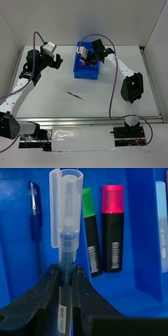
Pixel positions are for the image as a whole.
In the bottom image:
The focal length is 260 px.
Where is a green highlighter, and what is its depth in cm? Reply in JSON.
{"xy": [90, 229], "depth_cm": 29.7}
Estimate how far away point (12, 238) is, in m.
0.287
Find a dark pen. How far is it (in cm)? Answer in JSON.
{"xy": [35, 213], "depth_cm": 28.5}
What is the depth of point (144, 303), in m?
0.294
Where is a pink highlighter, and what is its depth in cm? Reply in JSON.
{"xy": [111, 226], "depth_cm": 30.4}
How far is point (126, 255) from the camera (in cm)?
33.1
